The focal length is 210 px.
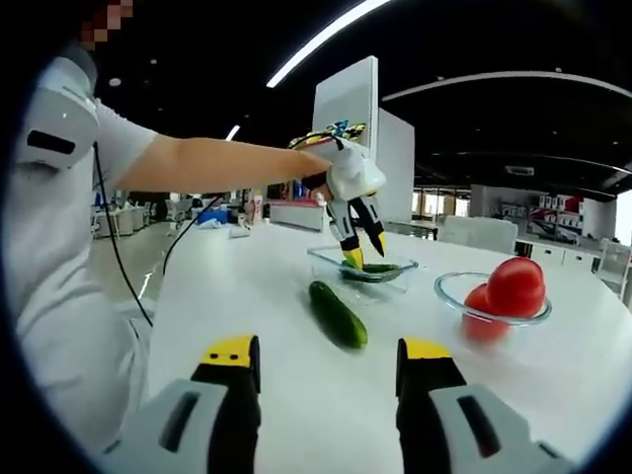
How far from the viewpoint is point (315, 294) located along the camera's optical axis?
1.009 ft

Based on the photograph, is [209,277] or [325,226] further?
[325,226]

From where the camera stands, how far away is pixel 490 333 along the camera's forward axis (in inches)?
6.62

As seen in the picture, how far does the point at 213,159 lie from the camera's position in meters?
0.28

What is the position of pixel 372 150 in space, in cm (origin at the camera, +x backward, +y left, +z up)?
(-126.0, -35.6, 56.0)

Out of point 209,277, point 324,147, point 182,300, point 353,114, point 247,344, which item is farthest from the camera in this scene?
point 353,114

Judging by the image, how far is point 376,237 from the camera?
38.1 cm

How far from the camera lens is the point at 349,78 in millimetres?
1325

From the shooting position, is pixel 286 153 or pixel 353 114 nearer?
pixel 286 153

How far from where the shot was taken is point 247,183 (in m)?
0.32

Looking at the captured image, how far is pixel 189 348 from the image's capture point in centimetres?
17.9

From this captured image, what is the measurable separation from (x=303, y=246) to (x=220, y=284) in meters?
0.42

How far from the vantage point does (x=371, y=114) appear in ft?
4.00

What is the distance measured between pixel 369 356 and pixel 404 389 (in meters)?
0.15

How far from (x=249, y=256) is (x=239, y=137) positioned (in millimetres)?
5129

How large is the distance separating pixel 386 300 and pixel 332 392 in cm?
21.8

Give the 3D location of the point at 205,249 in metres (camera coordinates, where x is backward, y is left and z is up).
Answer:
(-0.638, 0.368, -0.042)

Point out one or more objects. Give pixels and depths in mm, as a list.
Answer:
- loose cucumber [336, 314]: 243 mm
